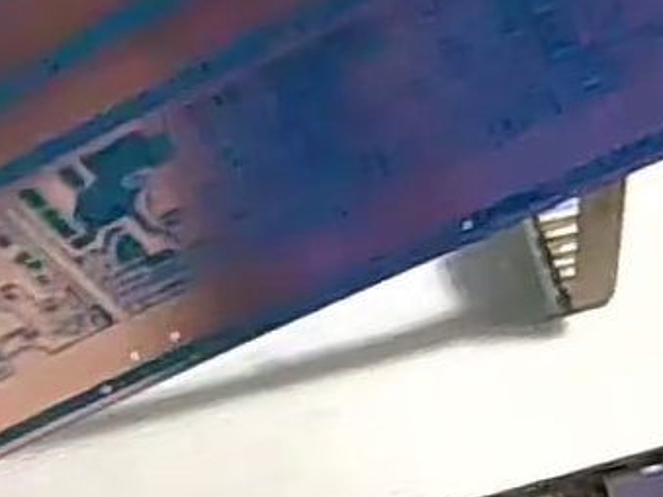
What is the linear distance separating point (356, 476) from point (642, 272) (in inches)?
7.78

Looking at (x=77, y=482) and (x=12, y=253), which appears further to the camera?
(x=77, y=482)

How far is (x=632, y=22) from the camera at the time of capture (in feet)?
0.802

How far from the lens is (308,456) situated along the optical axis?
713mm

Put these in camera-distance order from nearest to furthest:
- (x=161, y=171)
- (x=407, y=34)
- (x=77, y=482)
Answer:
(x=407, y=34), (x=161, y=171), (x=77, y=482)

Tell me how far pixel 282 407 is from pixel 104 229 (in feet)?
1.438

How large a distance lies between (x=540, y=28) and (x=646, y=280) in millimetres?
492

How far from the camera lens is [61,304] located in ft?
0.970

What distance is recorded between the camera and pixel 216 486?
2.297 ft

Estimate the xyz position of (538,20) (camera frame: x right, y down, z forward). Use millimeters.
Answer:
(39, -43, 245)

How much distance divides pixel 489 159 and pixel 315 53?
1.73 inches

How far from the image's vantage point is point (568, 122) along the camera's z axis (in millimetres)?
261

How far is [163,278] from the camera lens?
29.4 centimetres

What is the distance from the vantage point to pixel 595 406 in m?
0.707

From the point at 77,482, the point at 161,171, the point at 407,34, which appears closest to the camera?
the point at 407,34

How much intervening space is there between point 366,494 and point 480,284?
13.3 centimetres

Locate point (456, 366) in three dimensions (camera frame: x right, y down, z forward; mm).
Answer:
(70, 66, 716)

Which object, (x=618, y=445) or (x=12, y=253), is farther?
(x=618, y=445)

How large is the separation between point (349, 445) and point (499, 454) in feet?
0.278

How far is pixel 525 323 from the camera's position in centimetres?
71.8

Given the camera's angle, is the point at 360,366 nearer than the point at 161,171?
No

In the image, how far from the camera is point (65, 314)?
29.8 centimetres

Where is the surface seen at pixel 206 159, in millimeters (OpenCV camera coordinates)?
(-26, -18, 271)
